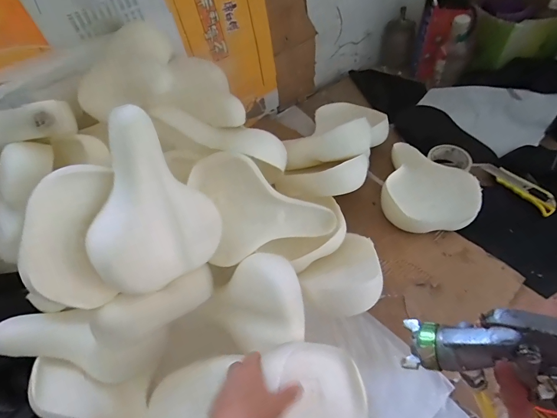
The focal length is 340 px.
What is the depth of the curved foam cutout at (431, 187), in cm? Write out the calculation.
Edge pixels: (381, 188), (481, 188)
Physical span ≈ 21.0 cm
Span in the image = 481 − 381 = 100 px
Depth = focal length × physical span ÷ span in the image = 340 × 21.0 ÷ 100 = 71.4 cm
